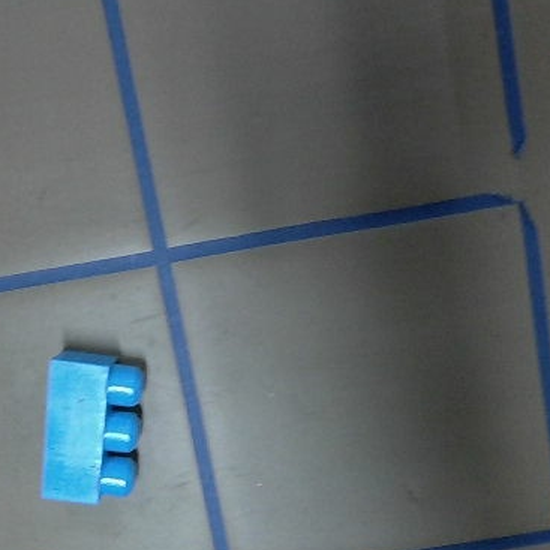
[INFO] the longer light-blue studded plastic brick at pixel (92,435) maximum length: 10 cm
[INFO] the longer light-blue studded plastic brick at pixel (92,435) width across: 6 cm
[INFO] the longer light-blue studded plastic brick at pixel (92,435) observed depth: 44 cm
